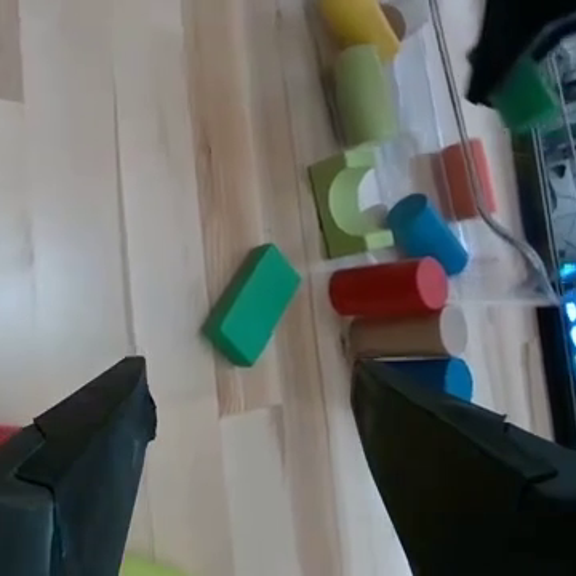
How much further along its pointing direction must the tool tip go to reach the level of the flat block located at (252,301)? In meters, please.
0.147
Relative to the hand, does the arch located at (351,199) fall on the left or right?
right
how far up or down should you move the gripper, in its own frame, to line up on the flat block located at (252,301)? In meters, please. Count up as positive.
-0.041
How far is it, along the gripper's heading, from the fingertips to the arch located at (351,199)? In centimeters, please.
22.8
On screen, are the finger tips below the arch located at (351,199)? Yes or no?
Yes
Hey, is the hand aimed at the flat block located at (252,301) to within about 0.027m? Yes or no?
No
